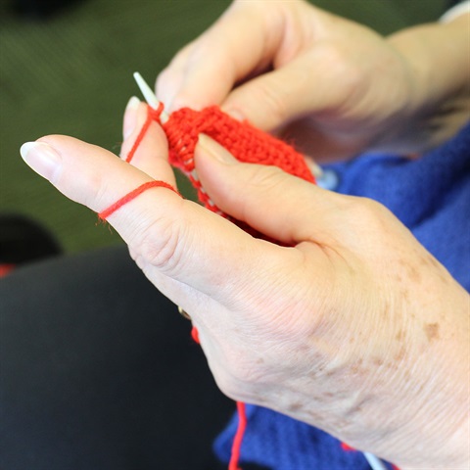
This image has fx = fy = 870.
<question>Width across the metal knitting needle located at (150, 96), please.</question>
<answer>0.004 metres</answer>
